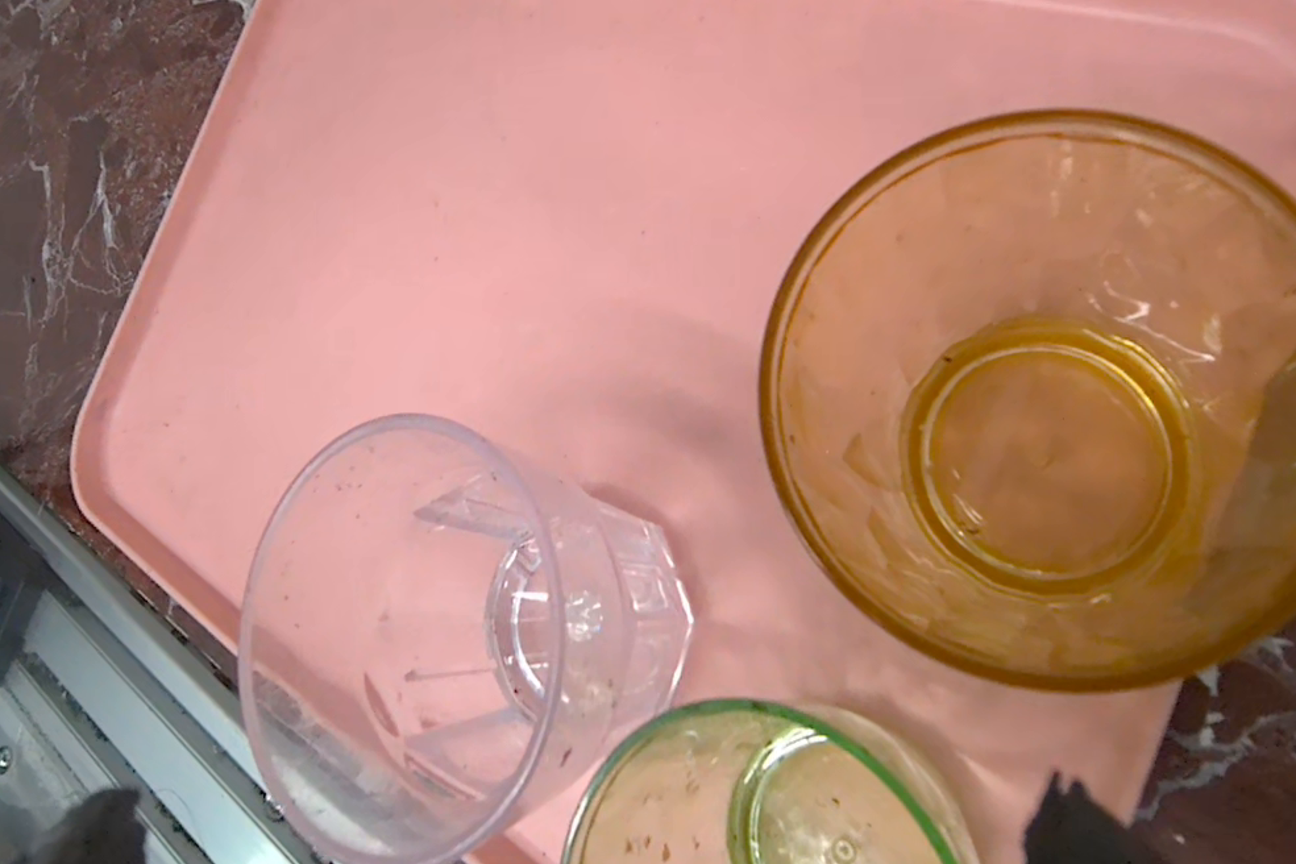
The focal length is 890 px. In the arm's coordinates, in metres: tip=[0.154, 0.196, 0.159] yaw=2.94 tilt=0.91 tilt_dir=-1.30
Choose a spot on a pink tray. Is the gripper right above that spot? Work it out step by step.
Pink tray: pixel (543, 124)
Where the gripper would land: (871, 719)
Error right in the image ≈ -0.092 m
Error up in the image ≈ 0.177 m
Image right, in the arm's axes = (cos(yaw), sin(yaw)) = (cos(2.94), sin(2.94)) = (-0.980, 0.200)
Image up, in the arm's axes = (-sin(yaw), cos(yaw)) = (-0.200, -0.980)
Move = error right × image right + error up × image up = -0.092 × (-0.980, 0.200) + 0.177 × (-0.200, -0.980) = (0.055, -0.192) m
New position = tip + move = (0.154, 0.196) + (0.055, -0.192) = (0.209, 0.004) m
Length of the move = √(0.055² + (-0.192)²) = 0.200 m
Lined up (within 0.02 m)? 0.200 ≥ 0.02, so no
